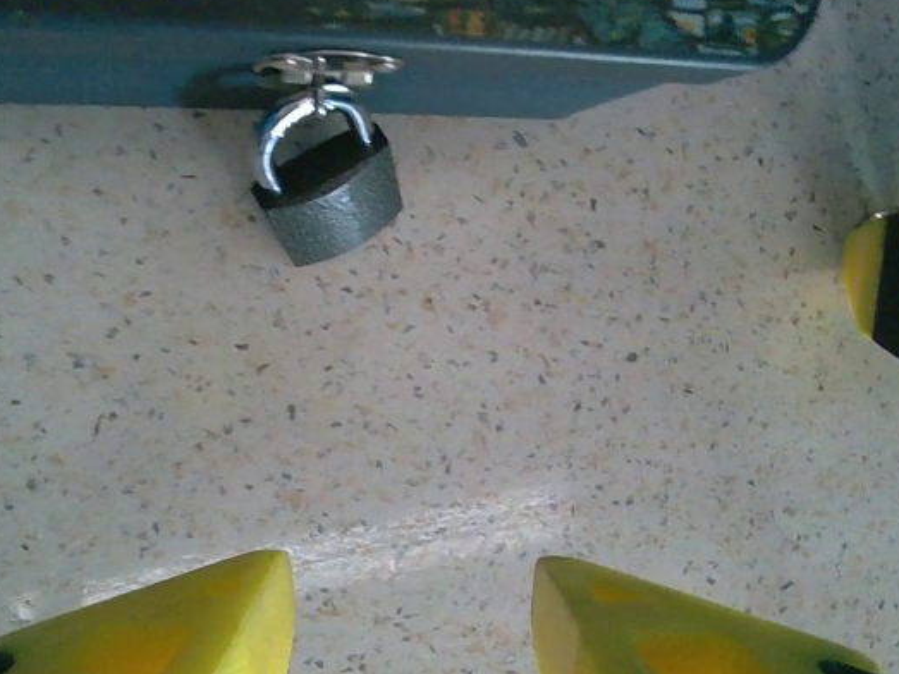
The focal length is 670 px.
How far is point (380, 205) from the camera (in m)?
0.160
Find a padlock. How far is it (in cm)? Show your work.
Location: (330, 198)
Endpoints: (260, 204), (385, 141)
Size in pixels = sqrt((385 - 260)^2 + (204 - 141)^2) = 140 px
Real size ≈ 3.0 cm
Depth = focal length * real size / size in pixels = 670 * 3.0 / 140 = 14.4 cm
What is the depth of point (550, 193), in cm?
18.9
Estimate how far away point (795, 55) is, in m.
0.204
